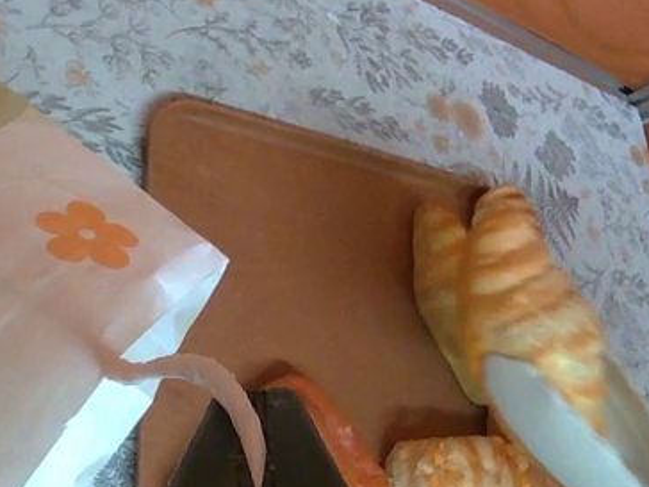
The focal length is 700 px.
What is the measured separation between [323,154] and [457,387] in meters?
0.20

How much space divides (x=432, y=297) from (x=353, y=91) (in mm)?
177

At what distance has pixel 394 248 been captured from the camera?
542mm

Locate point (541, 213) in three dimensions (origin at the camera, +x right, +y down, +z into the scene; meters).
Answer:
(0.206, -0.031, 0.697)

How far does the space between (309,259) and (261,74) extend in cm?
14.3

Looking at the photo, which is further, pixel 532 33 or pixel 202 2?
pixel 532 33

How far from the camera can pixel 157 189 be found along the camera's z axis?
41.7cm

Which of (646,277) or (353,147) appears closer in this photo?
(353,147)

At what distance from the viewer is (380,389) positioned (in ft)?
1.61

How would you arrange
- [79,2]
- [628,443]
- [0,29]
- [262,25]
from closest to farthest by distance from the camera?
[628,443] < [0,29] < [79,2] < [262,25]

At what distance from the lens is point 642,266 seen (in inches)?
31.30

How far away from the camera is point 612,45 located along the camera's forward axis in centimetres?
86.9

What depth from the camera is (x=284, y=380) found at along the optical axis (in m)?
0.42

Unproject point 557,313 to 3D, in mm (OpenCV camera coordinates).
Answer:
(113, 33, 362)

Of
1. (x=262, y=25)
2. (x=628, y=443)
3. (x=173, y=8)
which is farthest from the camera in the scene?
(x=262, y=25)

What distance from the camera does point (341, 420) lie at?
43.1 centimetres

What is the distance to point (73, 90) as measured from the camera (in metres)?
0.40

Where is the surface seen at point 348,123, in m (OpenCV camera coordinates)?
(0.018, -0.095, 0.553)

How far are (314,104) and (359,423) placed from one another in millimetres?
235

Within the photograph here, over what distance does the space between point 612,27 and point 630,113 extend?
0.12 meters

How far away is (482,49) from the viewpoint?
718 mm

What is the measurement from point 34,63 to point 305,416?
1.215 feet

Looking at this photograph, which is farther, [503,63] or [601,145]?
[601,145]
